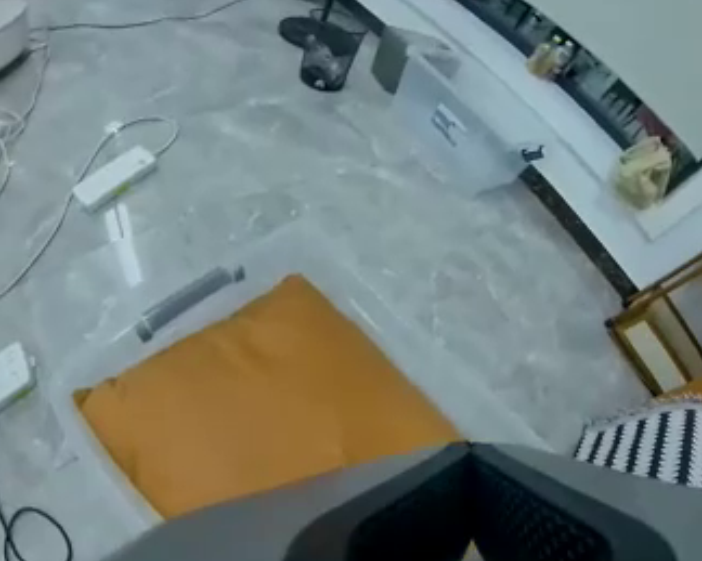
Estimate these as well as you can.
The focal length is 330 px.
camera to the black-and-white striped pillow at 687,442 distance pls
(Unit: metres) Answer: 0.394 m
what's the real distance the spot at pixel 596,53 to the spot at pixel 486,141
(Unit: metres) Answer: 0.744 m
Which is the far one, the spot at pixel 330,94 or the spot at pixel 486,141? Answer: the spot at pixel 330,94
